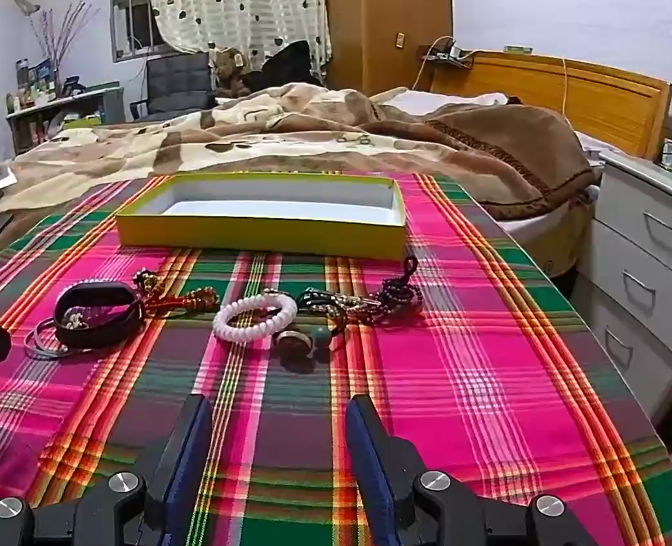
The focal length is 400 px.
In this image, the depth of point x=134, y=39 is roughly 221.9 cm.
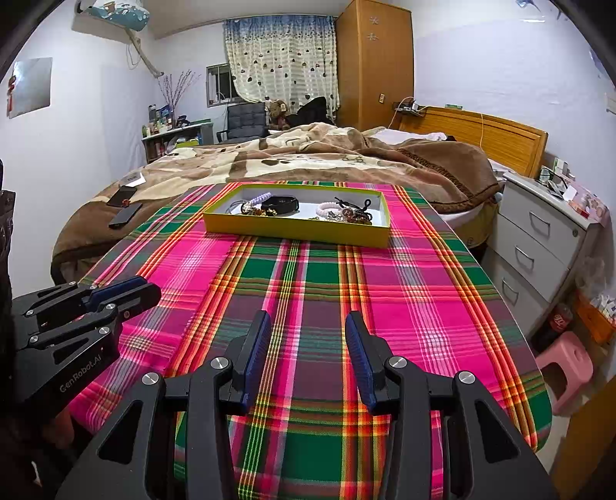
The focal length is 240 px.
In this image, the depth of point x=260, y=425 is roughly 13.0 cm.
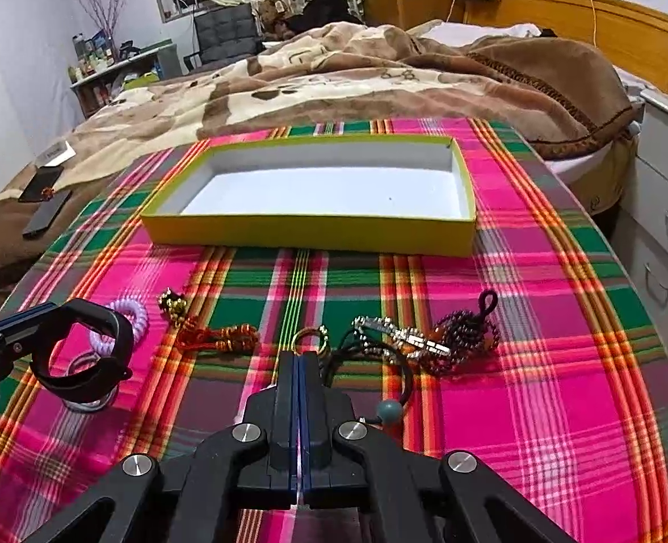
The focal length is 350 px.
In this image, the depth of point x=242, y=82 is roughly 96.8 cm.
